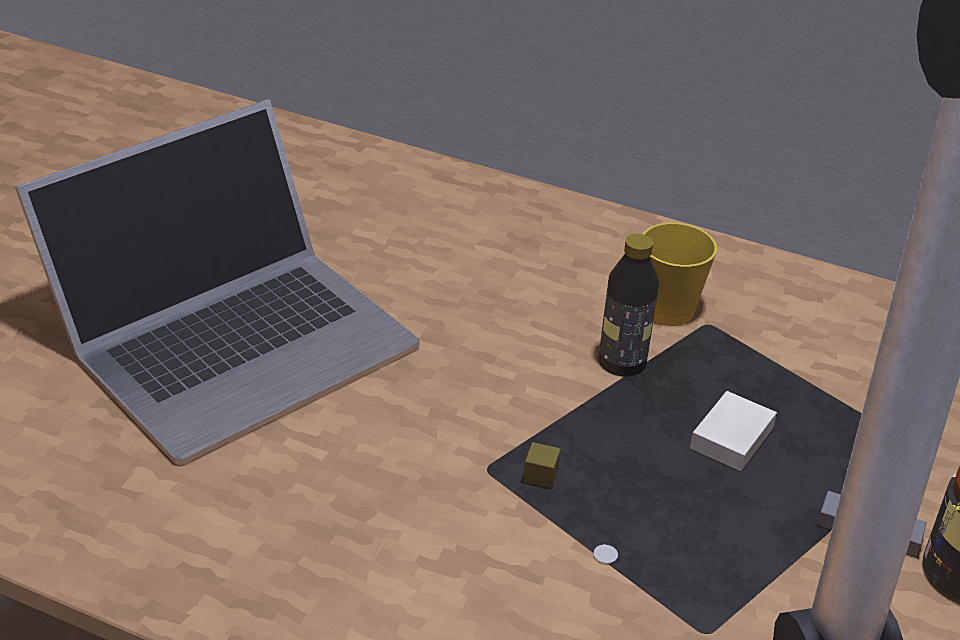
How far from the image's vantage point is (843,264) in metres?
2.845

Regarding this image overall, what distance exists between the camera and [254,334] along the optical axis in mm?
1582

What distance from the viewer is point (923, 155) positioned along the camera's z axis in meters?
3.208

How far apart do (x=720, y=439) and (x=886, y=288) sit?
40.8 cm

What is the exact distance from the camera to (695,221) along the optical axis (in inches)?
115.99

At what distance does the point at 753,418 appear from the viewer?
1.489 meters

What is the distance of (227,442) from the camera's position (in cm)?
145.5

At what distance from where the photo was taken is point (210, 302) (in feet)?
5.338

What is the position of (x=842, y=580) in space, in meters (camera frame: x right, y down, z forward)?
(0.283, 0.204, 1.081)

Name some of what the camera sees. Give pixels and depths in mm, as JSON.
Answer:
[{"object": "block", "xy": [541, 465], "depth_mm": 1409}, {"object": "coin", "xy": [605, 554], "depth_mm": 1355}]

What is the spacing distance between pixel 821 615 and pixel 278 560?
517 mm

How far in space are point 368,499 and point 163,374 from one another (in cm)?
29.1

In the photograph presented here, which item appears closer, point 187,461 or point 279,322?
point 187,461

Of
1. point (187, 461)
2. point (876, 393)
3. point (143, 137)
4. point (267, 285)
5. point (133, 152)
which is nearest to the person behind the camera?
point (876, 393)

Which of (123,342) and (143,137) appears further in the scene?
(143,137)

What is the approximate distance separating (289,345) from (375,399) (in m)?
0.126

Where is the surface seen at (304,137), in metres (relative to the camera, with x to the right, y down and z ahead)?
(-0.248, -0.258, 1.955)

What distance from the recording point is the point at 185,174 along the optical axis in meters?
1.595
